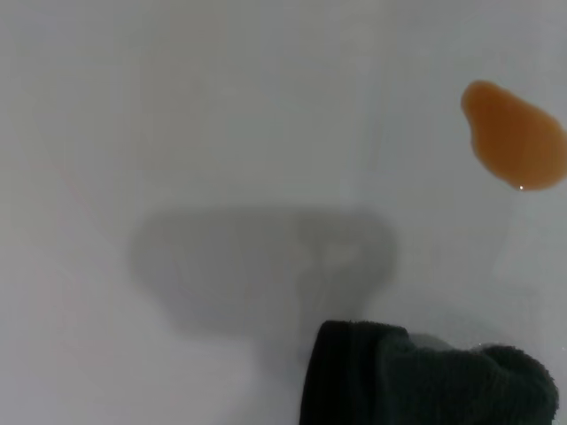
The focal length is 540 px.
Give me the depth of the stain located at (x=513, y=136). 0.217 metres
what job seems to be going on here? wiping up a spill
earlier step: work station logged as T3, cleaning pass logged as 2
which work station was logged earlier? the work station was logged as T3.
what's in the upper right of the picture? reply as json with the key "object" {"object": "orange-brown liquid spill"}
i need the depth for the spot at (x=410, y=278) 0.211 metres
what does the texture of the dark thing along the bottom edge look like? it looks soft and fuzzy, like a folded cloth.
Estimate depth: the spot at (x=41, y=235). 0.230 metres
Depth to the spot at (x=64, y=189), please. 0.233 metres
